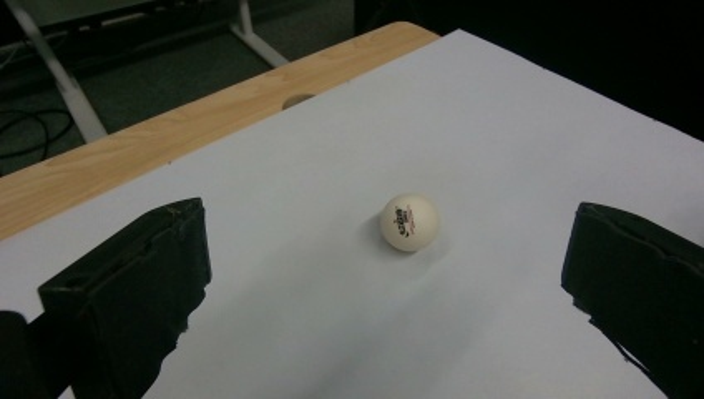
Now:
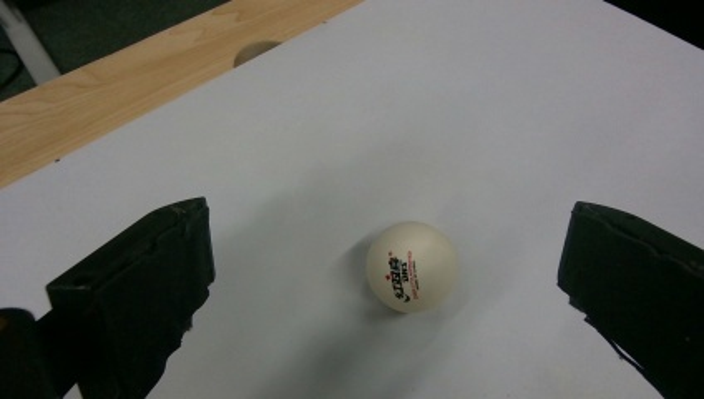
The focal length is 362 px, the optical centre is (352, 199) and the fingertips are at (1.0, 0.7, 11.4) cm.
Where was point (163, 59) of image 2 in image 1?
[232, 103]
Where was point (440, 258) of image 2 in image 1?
[430, 216]
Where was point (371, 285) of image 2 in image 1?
[383, 234]
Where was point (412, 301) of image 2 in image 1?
[410, 236]
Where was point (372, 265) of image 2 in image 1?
[384, 221]
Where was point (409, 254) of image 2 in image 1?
[407, 206]
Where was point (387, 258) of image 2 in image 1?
[394, 210]
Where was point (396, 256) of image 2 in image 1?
[399, 208]
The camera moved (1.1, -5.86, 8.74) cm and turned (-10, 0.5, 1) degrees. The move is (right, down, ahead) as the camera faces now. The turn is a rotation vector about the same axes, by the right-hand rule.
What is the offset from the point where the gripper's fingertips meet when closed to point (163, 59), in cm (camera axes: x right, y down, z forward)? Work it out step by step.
Match in image 1: (232, 103)
Lens distortion: small
Without the rotation = (232, 103) rotated by (10, -0.5, -1) degrees = (218, 33)
Parallax in x = 218 − 163 = 55 px
Pixels from centre = 218 − 352 = -134 px
Depth = (focal length × move right − pixels from centre × move ahead) / parallax = (362 × 1.1 − (-134) × 8.74) / 55 = (398.2 − (-1171.16)) / 55 = 1569.36 / 55 = 28.5 cm
Right of the camera ≈ -15.0 cm
Down from the camera ≈ -11.2 cm
From the fingertips = (right, down, depth) − fingertips = (-15.0, -11.2, 28.5) − (1.0, 0.7, 11.4) = (-16.0, -11.9, 17.1) cm
Would closing now pinch that exact spot? no
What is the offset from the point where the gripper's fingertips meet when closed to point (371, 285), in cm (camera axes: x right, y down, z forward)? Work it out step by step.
Match in image 1: (383, 234)
Lens distortion: small
Without the rotation = (383, 234) rotated by (10, -0.5, -1) degrees = (380, 170)
Parallax in y = 170 − 285 = -115 px
Pixels from centre = 170 − 199 = -29 px
Depth = (focal length × move down − pixels from centre × move ahead) / parallax = (362 × (-5.86) − (-29) × 8.74) / (-115) = (-2121.32 − (-253.46)) / (-115) = -1867.86 / (-115) = 16.2 cm
Right of the camera = (x − centre x) × depth / focal length = (371 − 352) × 16.2 / 362 = 0.9 cm
Down from the camera = (y − centre y) × depth / focal length = (285 − 199) × 16.2 / 362 = 3.8 cm
From the fingertips = (right, down, depth) − fingertips = (0.9, 3.8, 16.2) − (1.0, 0.7, 11.4) = (-0.1, 3.1, 4.8) cm
Would closing now pinch that exact spot? no
